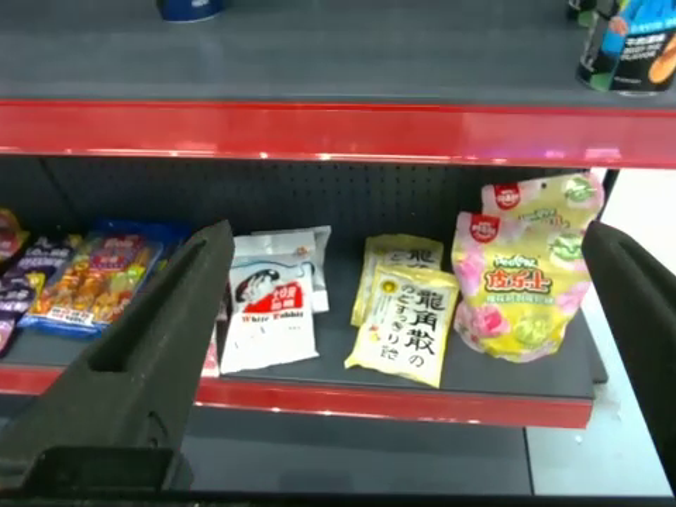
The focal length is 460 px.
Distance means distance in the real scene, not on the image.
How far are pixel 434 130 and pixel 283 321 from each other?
17.14 inches

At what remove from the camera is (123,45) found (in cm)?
46.3

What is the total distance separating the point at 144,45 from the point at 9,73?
11.4cm

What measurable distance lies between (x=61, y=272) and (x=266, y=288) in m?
0.359

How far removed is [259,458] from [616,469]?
30.94 inches

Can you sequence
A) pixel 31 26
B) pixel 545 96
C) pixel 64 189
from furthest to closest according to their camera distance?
pixel 64 189, pixel 31 26, pixel 545 96

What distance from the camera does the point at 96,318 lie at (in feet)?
2.390

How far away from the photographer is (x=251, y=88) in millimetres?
357

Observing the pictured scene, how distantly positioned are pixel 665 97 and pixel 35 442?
15.04 inches

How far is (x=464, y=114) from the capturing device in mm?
322

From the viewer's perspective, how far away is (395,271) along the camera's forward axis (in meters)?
0.753

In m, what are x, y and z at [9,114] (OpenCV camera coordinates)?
(-0.255, -0.108, 0.382)

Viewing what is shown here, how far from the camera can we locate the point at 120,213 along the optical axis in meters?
0.888

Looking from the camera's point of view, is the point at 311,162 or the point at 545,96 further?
the point at 311,162

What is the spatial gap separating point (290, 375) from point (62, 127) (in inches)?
16.43

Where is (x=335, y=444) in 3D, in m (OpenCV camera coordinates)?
(-0.001, 0.406, 0.988)

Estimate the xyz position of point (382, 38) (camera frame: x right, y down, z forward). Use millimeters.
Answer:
(42, -196, 424)

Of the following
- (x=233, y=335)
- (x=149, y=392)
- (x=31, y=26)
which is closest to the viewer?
(x=149, y=392)

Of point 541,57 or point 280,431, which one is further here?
point 280,431

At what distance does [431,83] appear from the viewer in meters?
0.342

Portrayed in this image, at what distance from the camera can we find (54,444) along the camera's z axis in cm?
6.3

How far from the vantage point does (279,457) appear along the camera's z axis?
98.7 centimetres

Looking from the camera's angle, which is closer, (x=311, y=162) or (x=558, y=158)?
(x=558, y=158)
